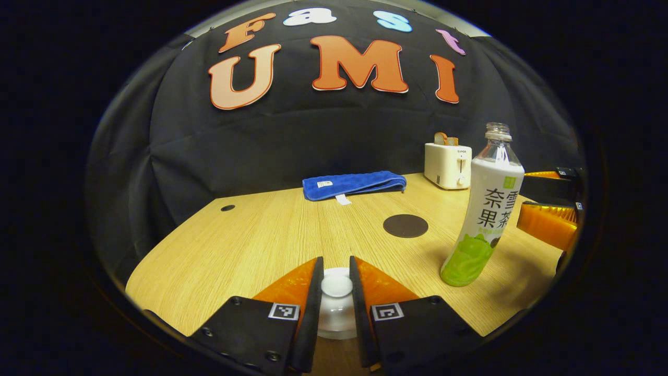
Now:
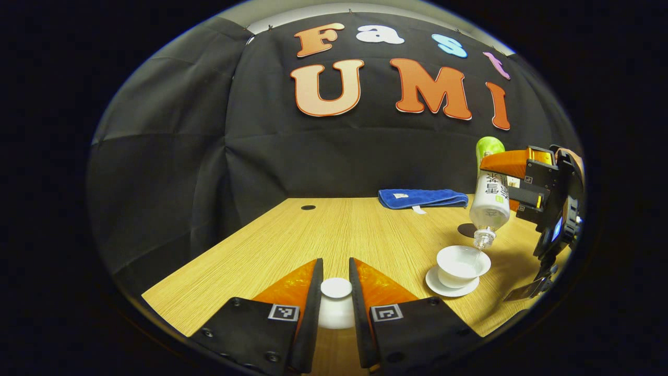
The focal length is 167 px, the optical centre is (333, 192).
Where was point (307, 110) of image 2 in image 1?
[220, 105]
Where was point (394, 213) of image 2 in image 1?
[313, 206]
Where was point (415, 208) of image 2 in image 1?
[339, 197]
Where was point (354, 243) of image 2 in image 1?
[252, 248]
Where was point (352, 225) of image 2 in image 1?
[260, 226]
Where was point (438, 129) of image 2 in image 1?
[366, 106]
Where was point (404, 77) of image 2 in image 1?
[324, 54]
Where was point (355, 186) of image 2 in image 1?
[276, 179]
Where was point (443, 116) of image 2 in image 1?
[372, 90]
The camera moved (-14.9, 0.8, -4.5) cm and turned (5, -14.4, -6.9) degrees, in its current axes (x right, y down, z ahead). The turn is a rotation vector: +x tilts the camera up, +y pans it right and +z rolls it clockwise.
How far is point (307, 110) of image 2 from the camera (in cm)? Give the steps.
Match in image 1: (220, 105)
Lens distortion: too large to triangulate
Depth by eye ≈ 60.4 cm
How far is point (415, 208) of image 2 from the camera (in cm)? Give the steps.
Match in image 1: (339, 197)
Lens distortion: too large to triangulate
Depth by eye ≈ 55.5 cm
